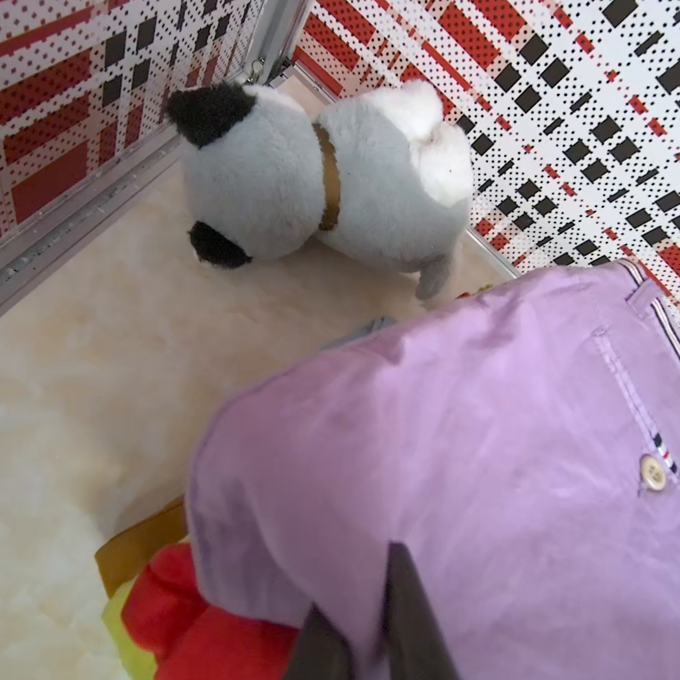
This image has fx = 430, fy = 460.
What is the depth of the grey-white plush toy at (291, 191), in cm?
33.8
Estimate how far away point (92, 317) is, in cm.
27.8
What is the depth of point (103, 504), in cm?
24.6
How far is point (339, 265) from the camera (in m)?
0.407
